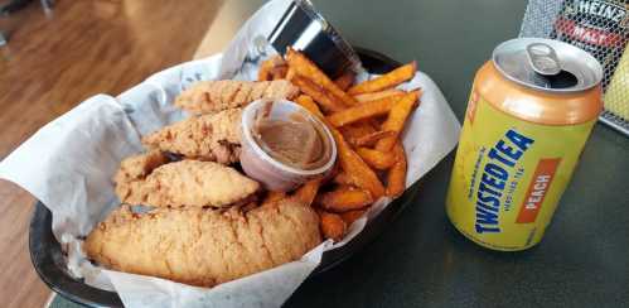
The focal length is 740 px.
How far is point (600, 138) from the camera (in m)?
0.521
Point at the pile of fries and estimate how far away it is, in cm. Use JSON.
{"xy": [354, 135], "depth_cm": 52.8}
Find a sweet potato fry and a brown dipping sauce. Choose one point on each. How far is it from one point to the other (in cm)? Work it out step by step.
Sweet potato fry: at (362, 111), depth ≈ 51.7 cm
Brown dipping sauce: at (293, 140), depth ≈ 48.7 cm
Offset across the image ≈ 5.2 cm
Depth offset = 51.7 - 48.7 = 3.0 cm
Total distance = √(offset across the image² + depth offset²) = √(5.2² + 3.0²) = 6.0 cm
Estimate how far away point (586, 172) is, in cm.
49.8
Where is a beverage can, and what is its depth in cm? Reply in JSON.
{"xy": [522, 139], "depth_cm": 38.3}
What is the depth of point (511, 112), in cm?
38.0
